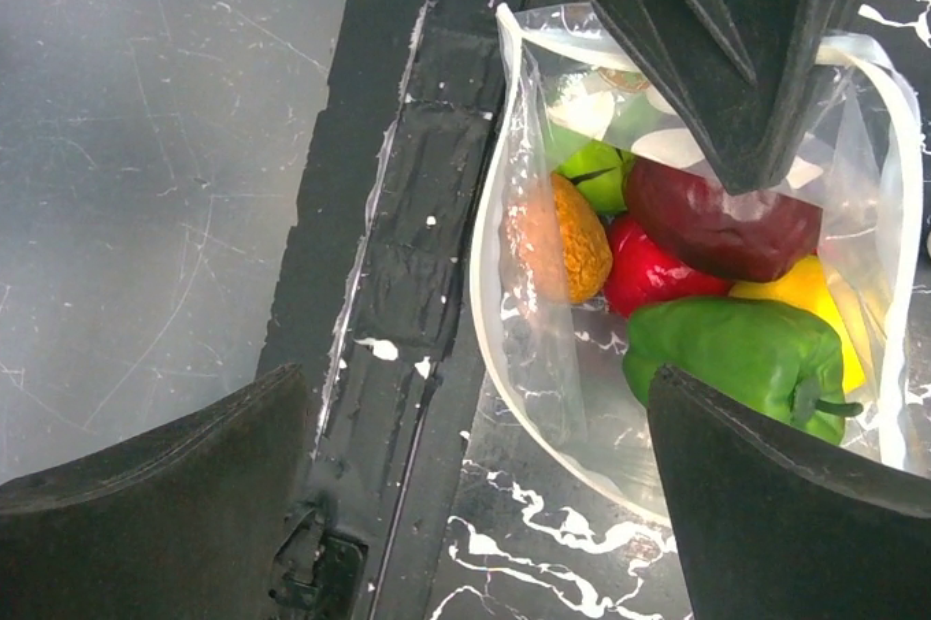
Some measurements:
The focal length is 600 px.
Is the gripper's left side, from the camera's view, the side facing the red apple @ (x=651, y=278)?
Answer: no
Which side, left or right, should the arm veer to deliberately nudge the red apple?
Answer: right
